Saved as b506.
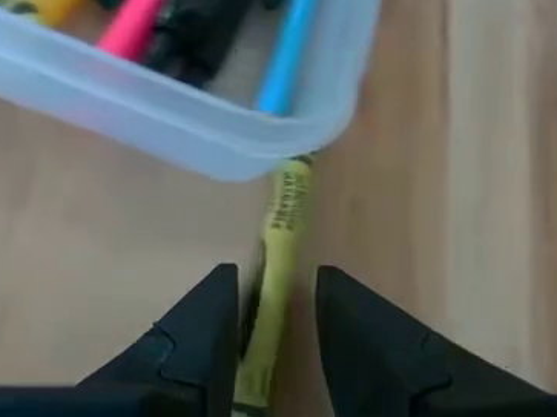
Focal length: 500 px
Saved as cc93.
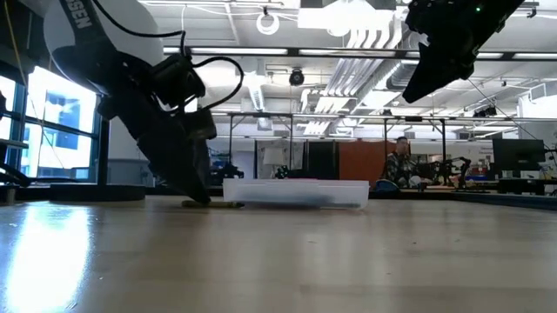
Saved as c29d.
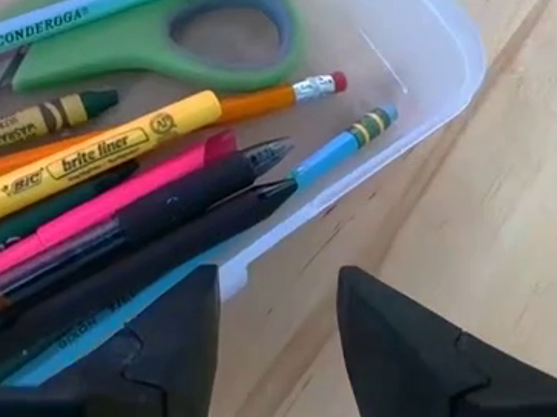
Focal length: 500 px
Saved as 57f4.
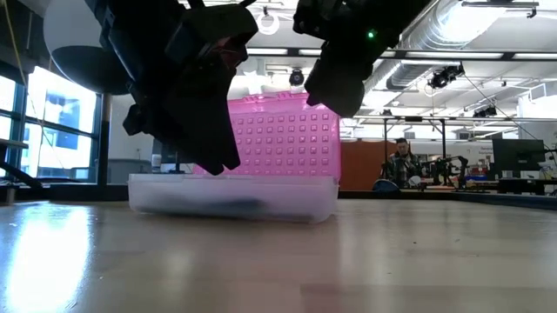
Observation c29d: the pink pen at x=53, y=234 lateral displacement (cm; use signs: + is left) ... 5.6
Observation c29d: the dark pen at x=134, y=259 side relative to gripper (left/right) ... left
